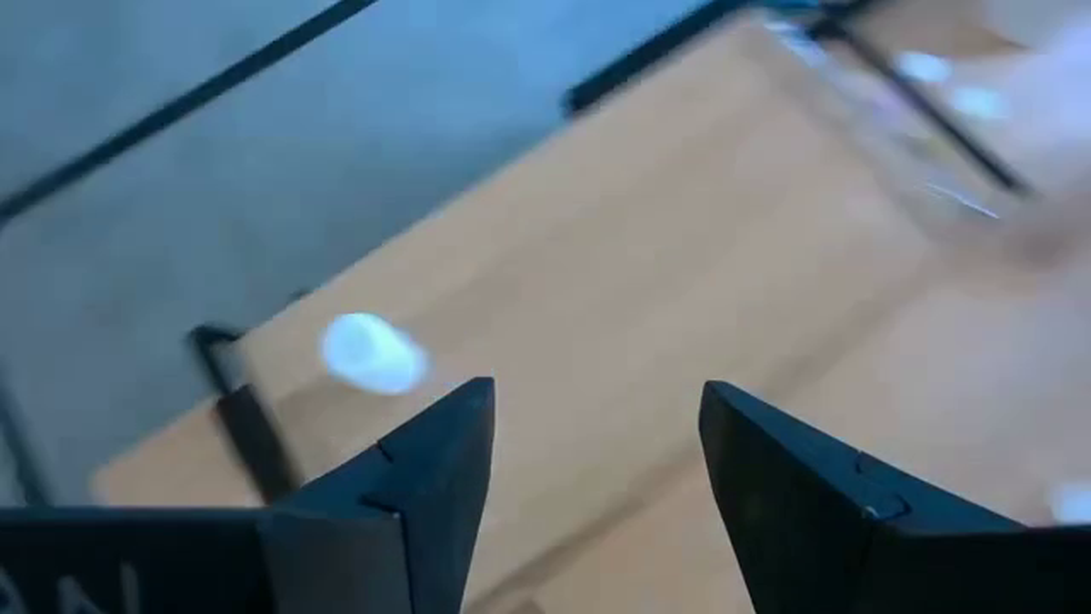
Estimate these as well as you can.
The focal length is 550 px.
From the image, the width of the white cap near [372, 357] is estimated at 3 centimetres.
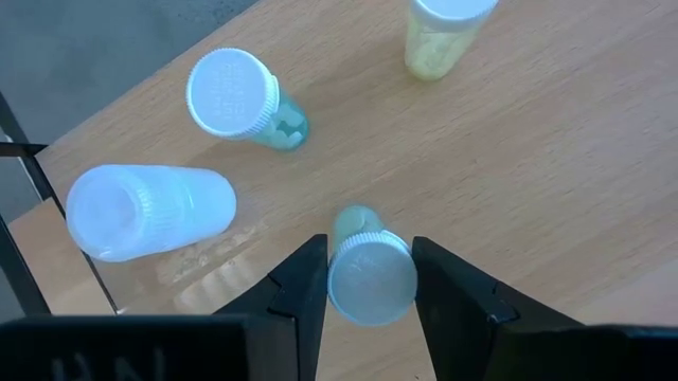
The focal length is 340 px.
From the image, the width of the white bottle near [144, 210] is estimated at 3 centimetres.
